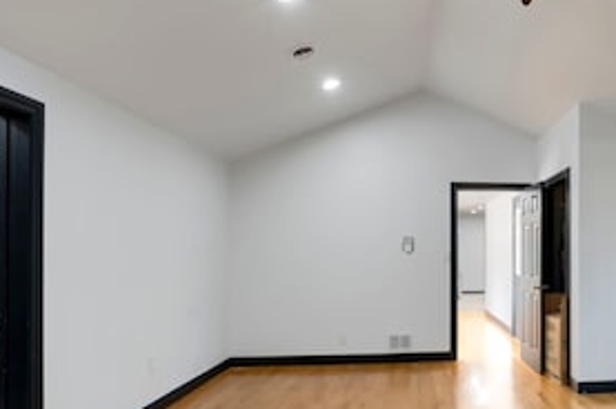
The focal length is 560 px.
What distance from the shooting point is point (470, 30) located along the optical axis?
4517mm

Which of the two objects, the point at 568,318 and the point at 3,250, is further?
the point at 568,318

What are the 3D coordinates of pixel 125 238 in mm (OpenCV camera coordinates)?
(-1220, 276, 4485)

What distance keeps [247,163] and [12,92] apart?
3486 millimetres

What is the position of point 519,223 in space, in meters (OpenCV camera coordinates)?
(2.75, 0.23, 6.96)

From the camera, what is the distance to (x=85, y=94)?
4.13 meters

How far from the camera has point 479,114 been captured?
6.45 m

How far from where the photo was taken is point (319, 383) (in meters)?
5.62

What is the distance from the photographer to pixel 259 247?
22.0ft

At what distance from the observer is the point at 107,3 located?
3273 millimetres

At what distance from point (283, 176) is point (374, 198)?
1051 mm

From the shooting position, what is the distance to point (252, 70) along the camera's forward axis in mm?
4607

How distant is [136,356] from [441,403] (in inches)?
94.6

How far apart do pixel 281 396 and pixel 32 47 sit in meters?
3.26

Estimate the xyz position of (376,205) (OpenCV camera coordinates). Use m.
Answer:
(0.83, 0.02, 6.54)

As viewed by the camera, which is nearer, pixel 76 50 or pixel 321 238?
pixel 76 50

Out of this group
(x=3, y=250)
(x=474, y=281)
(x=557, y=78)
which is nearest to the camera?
(x=3, y=250)

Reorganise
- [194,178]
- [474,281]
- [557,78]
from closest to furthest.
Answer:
[557,78], [194,178], [474,281]

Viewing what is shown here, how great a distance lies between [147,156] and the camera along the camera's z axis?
4.87 meters

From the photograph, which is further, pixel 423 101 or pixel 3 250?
pixel 423 101

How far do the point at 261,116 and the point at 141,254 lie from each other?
176 cm

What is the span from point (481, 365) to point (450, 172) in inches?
89.4

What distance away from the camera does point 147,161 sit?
4865mm
